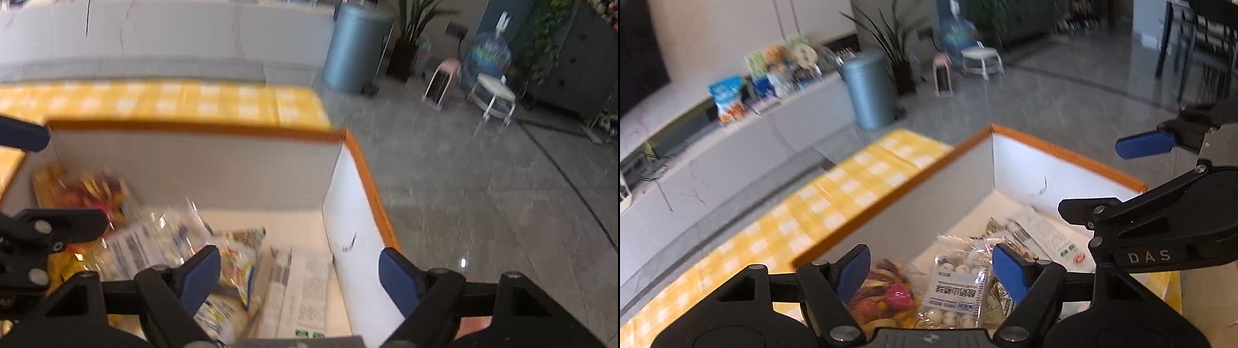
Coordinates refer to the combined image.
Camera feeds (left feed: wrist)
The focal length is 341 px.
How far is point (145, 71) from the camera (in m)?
1.330
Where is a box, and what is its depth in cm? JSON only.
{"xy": [351, 202], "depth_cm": 29.9}
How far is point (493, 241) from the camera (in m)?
1.006
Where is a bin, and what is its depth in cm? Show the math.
Position in the image: (358, 48)
Endpoints: (330, 41), (382, 56)
Size in the image = sqrt((382 - 330)^2 + (56 - 41)^2) = 54 px
Physical size: about 23.4 cm
Depth = focal length * physical size / size in the image = 341 * 23.4 / 54 = 147.8 cm
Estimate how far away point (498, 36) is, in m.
1.718
